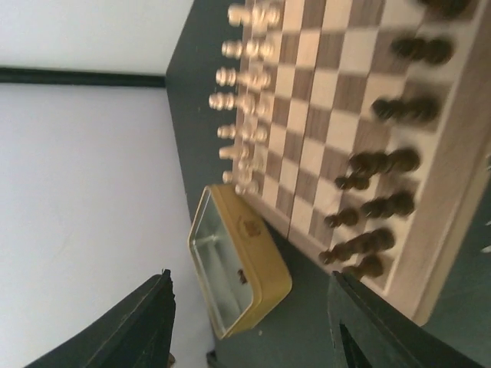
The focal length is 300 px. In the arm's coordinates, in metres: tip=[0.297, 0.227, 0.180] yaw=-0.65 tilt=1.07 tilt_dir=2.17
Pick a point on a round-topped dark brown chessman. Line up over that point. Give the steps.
Round-topped dark brown chessman: pixel (345, 183)
Spot straight below the gripper: (480, 219)
Gap right in the image ~ -0.077 m
Gap up in the image ~ 0.012 m
Image right, in the arm's axes = (cos(yaw), sin(yaw)) = (cos(-0.65), sin(-0.65)) = (0.796, -0.605)
Image up, in the arm's axes = (-sin(yaw), cos(yaw)) = (0.605, 0.796)
Move = gap right * image right + gap up * image up = -0.077 * (0.796, -0.605) + 0.012 * (0.605, 0.796) = (-0.054, 0.056) m
New position = tip + move = (0.297, 0.227) + (-0.054, 0.056) = (0.243, 0.283) m
Length of the move = sqrt((-0.054)**2 + 0.056**2) = 0.078 m
Lined up already (within 0.02 m)? 0.078 >= 0.02, so no
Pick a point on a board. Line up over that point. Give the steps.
Board: pixel (331, 65)
Spot straight below the gripper: (480, 219)
Gap right in the image ~ -0.116 m
Gap up in the image ~ 0.104 m
Image right, in the arm's axes = (cos(yaw), sin(yaw)) = (cos(-0.65), sin(-0.65)) = (0.796, -0.605)
Image up, in the arm's axes = (-sin(yaw), cos(yaw)) = (0.605, 0.796)
Move = gap right * image right + gap up * image up = -0.116 * (0.796, -0.605) + 0.104 * (0.605, 0.796) = (-0.029, 0.153) m
New position = tip + move = (0.297, 0.227) + (-0.029, 0.153) = (0.268, 0.380) m
Length of the move = sqrt((-0.029)**2 + 0.153**2) = 0.156 m
Lined up already (within 0.02 m)? 0.156 >= 0.02, so no
